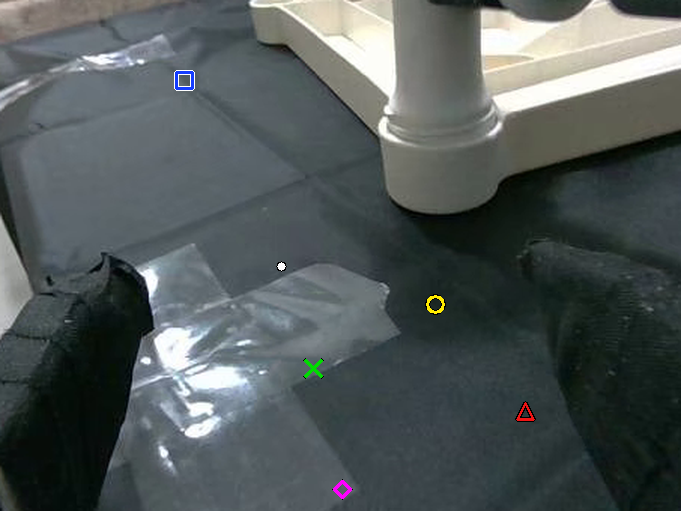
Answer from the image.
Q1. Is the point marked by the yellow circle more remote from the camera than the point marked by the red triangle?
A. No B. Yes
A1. B

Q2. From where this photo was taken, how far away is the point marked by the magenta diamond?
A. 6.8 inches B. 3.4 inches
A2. A

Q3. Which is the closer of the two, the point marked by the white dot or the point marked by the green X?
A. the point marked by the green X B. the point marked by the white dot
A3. A

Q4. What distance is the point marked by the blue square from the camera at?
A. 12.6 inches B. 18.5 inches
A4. B

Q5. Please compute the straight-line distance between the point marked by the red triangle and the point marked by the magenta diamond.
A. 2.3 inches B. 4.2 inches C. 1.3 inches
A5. A

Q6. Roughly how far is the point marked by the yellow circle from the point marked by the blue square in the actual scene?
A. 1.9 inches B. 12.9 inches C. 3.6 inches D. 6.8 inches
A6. B

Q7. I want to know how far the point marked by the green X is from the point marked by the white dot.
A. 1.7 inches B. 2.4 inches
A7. B

